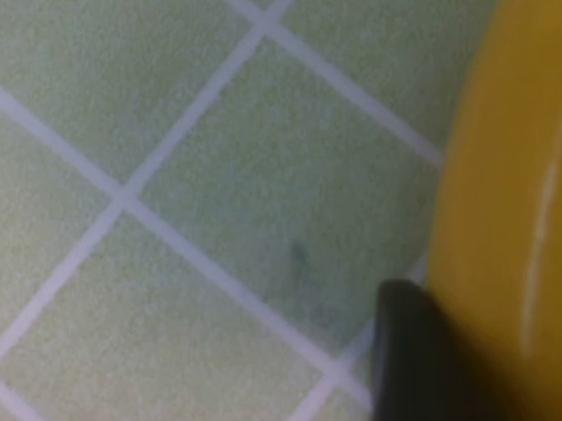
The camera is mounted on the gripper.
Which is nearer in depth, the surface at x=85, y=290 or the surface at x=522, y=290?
The surface at x=522, y=290.

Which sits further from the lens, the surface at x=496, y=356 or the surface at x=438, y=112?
The surface at x=438, y=112.

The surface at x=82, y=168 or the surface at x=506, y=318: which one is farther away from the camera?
The surface at x=82, y=168.

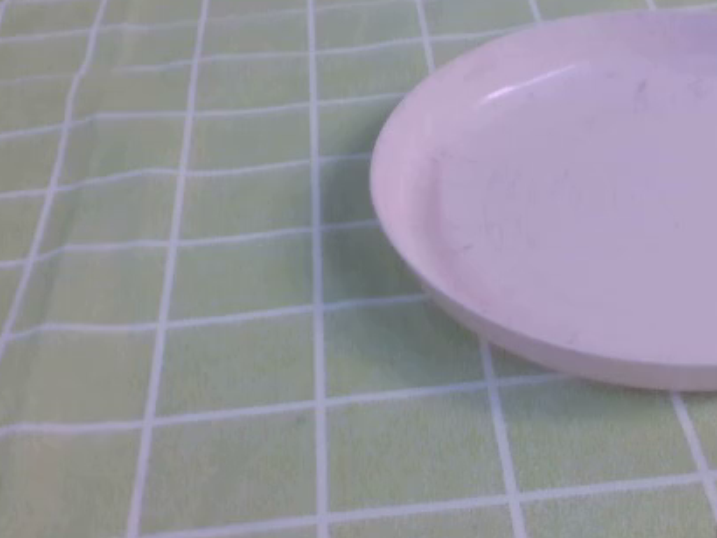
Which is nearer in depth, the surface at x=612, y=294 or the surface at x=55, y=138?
The surface at x=612, y=294.

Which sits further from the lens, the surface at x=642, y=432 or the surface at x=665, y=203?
The surface at x=665, y=203.

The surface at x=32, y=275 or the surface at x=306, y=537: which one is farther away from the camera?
The surface at x=32, y=275.

